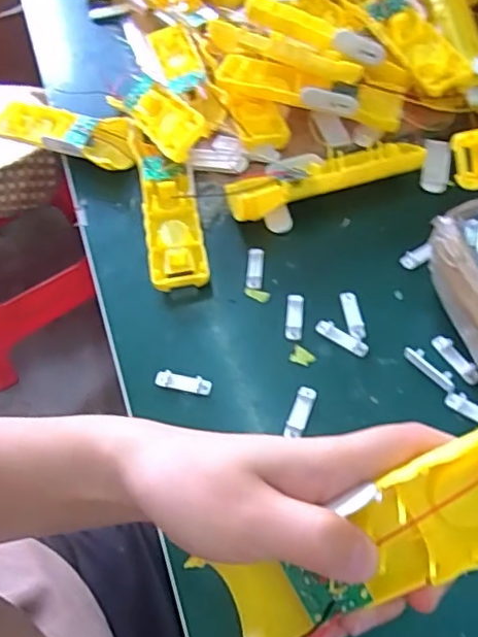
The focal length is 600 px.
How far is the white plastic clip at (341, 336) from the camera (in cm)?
42.3
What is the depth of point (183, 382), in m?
0.407
